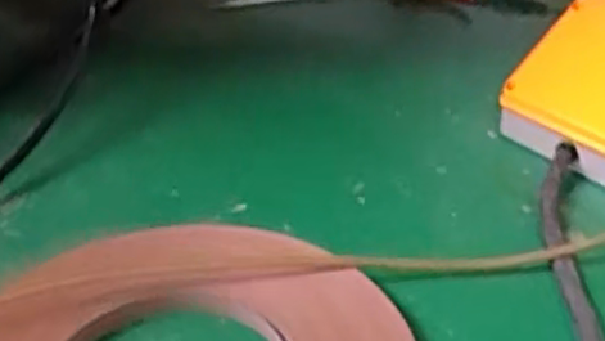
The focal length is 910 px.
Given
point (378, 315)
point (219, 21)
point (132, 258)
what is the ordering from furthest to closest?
point (219, 21) > point (132, 258) > point (378, 315)

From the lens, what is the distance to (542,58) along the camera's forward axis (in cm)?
97.0

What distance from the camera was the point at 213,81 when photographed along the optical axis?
1.23 m

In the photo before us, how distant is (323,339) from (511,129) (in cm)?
38.3

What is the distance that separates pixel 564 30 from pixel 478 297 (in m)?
0.35

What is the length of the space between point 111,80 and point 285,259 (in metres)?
0.54

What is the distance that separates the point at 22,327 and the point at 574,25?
0.63m

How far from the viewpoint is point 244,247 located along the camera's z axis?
0.80 meters

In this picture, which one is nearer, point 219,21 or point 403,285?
point 403,285

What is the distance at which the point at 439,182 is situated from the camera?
950 mm

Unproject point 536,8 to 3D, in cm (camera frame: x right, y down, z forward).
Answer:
(31.9, -22.1, 125.2)

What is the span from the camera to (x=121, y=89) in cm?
123.0

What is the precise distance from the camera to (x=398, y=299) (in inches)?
30.31

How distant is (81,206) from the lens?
3.071ft

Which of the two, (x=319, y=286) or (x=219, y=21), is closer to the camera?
(x=319, y=286)

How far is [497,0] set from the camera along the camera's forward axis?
4.091 ft

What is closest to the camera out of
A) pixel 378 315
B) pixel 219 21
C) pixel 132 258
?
pixel 378 315

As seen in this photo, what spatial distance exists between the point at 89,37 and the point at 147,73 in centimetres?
8.7

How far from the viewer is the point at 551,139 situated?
93.8 cm

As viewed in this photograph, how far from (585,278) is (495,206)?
14.4 centimetres

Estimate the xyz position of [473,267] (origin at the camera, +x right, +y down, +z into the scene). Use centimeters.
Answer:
(14.9, 8.4, 79.7)

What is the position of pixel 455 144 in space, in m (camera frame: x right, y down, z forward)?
(0.169, -0.028, 1.010)
